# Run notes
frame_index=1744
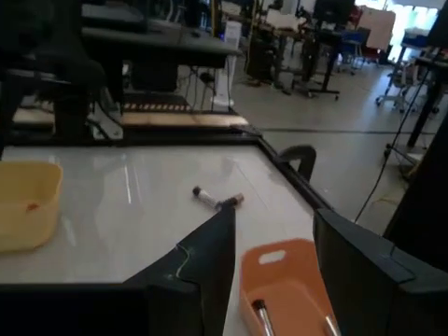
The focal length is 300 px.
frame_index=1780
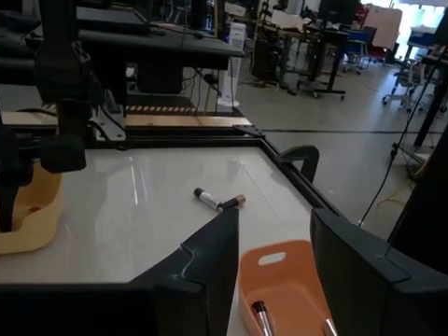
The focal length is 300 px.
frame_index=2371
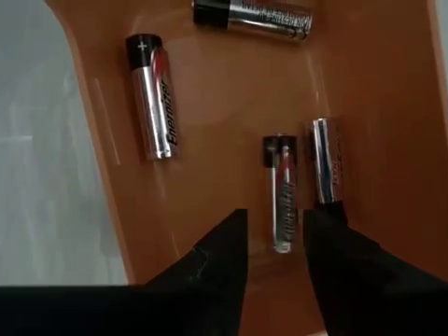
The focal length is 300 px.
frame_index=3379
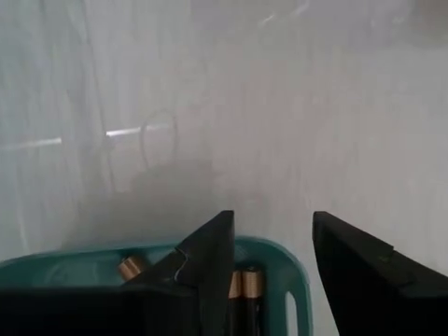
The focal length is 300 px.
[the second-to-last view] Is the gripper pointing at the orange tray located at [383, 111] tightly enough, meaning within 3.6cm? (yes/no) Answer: No
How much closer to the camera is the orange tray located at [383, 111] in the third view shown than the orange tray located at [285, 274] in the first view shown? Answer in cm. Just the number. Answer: 23.4
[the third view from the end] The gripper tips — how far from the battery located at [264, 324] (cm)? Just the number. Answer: 22.0
